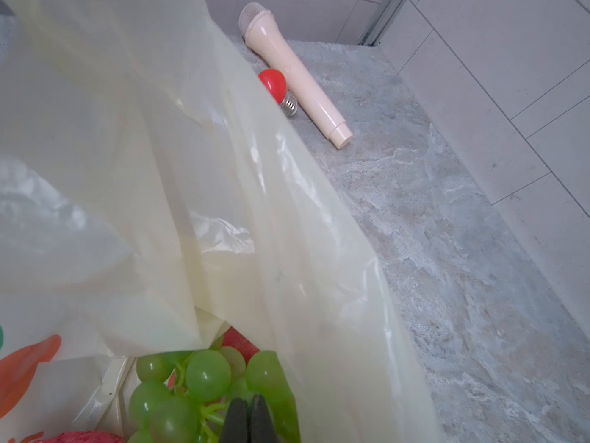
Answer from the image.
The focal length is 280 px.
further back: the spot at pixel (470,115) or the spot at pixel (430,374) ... the spot at pixel (470,115)
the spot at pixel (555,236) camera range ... 52.0 centimetres
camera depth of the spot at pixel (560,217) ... 51.2 centimetres
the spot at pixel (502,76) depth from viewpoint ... 53.2 centimetres
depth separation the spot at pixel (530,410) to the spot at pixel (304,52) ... 14.9 centimetres
